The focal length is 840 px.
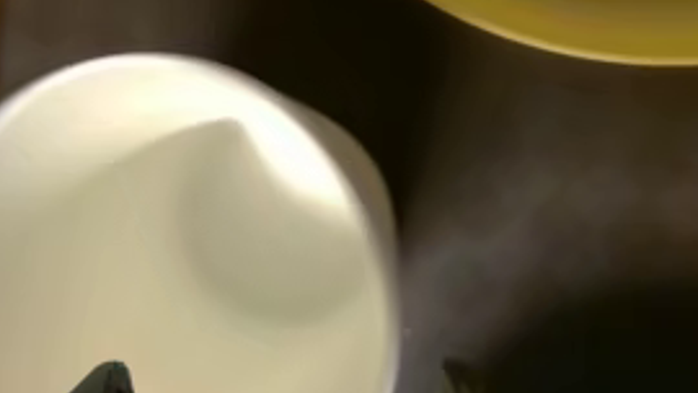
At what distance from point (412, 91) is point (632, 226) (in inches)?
2.24

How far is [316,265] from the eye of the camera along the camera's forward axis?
0.658 feet

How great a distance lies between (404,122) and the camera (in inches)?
7.78

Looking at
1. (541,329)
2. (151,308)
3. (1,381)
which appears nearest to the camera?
(1,381)

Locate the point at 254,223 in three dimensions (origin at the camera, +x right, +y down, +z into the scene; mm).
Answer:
(-23, 6, 201)

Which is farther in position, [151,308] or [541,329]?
[541,329]

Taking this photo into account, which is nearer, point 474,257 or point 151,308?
point 151,308

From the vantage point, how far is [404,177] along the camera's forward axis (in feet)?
0.65

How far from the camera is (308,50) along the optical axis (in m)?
0.20

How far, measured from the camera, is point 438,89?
0.641ft

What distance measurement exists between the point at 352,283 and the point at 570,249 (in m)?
0.05

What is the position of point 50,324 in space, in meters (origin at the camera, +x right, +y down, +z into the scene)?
(-0.055, 0.024, 0.153)

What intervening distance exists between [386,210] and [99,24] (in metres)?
0.09

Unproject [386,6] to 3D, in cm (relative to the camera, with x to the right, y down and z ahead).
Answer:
(0.8, -4.4, 19.5)

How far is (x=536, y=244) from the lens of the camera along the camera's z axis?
19.7cm

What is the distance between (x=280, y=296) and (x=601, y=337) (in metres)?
0.07

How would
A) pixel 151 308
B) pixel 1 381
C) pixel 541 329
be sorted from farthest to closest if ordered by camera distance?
pixel 541 329
pixel 151 308
pixel 1 381

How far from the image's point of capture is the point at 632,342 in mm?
196

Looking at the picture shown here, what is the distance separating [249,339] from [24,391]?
0.198 feet

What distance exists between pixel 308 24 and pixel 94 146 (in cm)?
6.6

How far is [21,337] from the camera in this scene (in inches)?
5.79

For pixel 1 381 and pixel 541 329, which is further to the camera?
pixel 541 329

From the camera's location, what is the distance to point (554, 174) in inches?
7.64
